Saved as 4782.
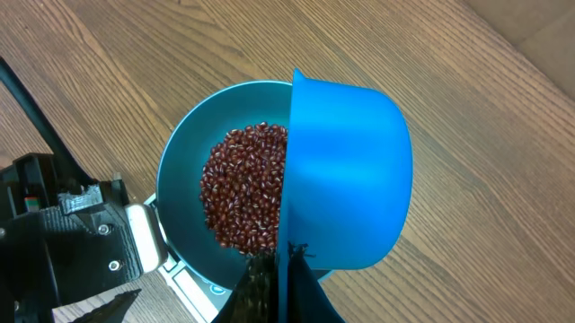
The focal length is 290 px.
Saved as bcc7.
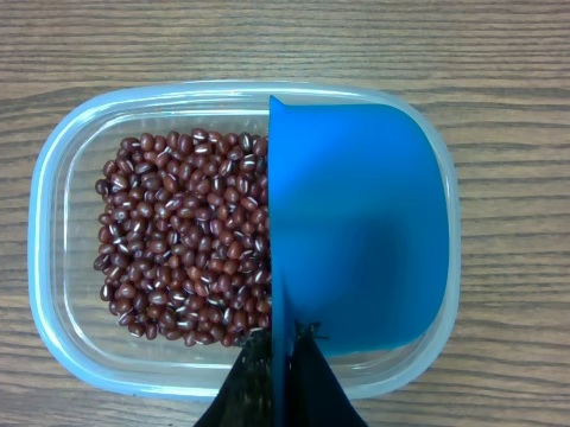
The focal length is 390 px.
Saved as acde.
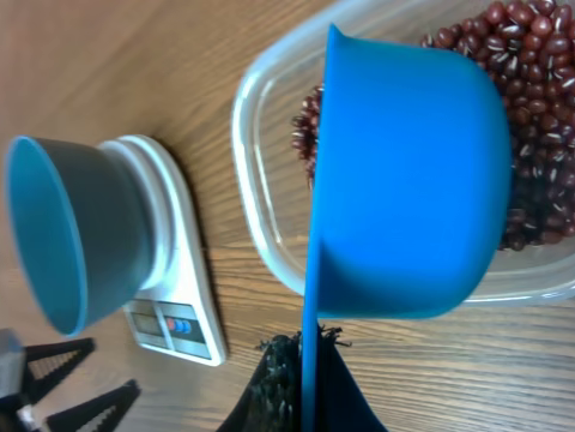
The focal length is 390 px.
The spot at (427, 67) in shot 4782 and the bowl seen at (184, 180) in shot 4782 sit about 30.7 cm from each other.
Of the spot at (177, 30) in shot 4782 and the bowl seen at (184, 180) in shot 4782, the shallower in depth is the bowl seen at (184, 180) in shot 4782.
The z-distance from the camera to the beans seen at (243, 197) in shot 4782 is 26.9 cm.
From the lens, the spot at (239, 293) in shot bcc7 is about 16.0 cm away.
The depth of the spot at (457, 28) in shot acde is 14.5 cm.
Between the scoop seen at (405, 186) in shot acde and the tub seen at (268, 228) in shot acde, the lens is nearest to the scoop.
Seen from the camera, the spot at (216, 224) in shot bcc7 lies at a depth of 16.4 cm.
